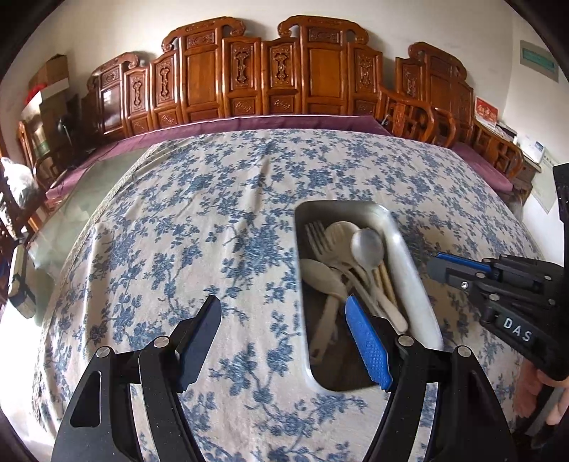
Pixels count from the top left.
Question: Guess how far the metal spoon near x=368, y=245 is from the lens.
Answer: roughly 245 mm

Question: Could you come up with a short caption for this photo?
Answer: A robot gripper reaches toward a tray of cutlery on a floral tablecloth.

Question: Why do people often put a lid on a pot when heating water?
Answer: A lid traps heat and steam, so the water boils faster.

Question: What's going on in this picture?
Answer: A black gripper with blue pads hovers over a table with a blue and white floral cloth, where a grey tray holds spoons and a fork, with carved wooden seating behind.

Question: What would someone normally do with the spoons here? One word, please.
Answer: Eating

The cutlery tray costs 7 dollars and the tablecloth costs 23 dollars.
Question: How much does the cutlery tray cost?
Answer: The cutlery tray costs 7 dollars.

